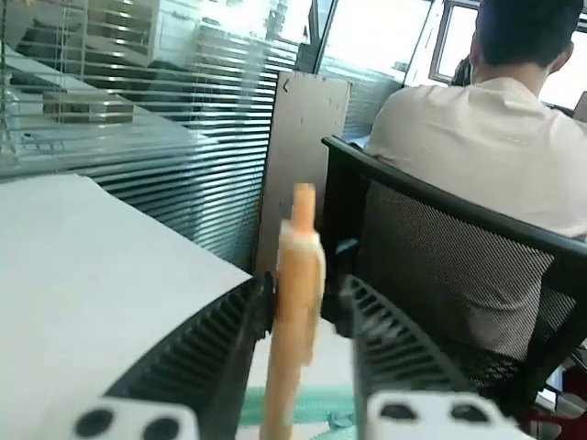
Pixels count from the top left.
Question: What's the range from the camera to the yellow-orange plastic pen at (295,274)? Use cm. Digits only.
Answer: 13.0

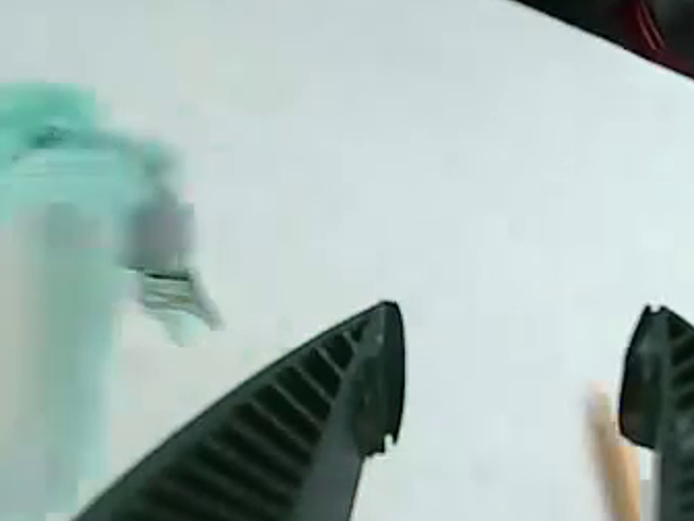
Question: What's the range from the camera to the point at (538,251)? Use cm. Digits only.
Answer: 41.7

